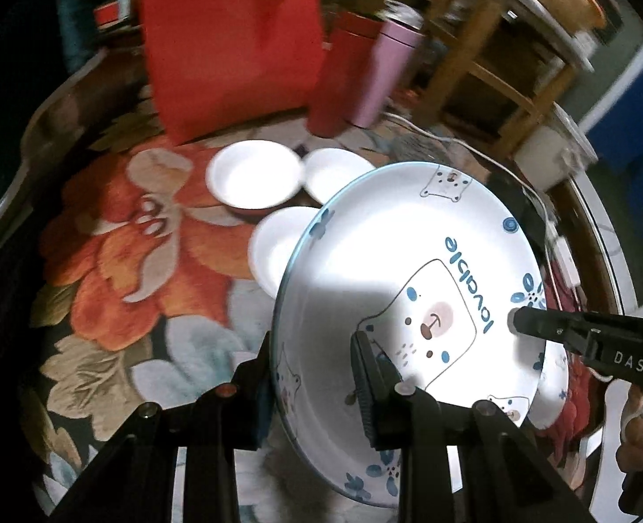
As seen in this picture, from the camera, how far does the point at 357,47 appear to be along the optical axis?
11.03 inches

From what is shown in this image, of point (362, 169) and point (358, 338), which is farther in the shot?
point (362, 169)

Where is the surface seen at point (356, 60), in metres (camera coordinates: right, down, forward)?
(0.049, -0.280, 0.300)

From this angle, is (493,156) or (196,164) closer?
(196,164)

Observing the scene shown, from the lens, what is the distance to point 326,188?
1.148 feet

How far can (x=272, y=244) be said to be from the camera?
0.28 meters

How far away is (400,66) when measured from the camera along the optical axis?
0.34m

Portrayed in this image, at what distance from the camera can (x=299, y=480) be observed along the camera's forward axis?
204 mm

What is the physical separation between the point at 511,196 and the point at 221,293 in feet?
1.77

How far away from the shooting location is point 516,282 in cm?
15.3

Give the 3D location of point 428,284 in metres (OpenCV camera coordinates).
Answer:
(0.062, 0.013, 0.147)

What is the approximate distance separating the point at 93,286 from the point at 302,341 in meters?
0.28

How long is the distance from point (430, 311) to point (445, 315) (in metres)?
0.01

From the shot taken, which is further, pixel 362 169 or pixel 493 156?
pixel 493 156

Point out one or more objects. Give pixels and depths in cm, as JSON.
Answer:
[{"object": "table", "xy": [114, 259], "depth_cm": 24.9}, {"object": "bear plate", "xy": [409, 259], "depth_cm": 14.5}]

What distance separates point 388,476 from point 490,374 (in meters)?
0.10

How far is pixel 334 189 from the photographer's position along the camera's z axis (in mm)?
354

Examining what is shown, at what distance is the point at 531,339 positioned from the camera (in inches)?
5.59
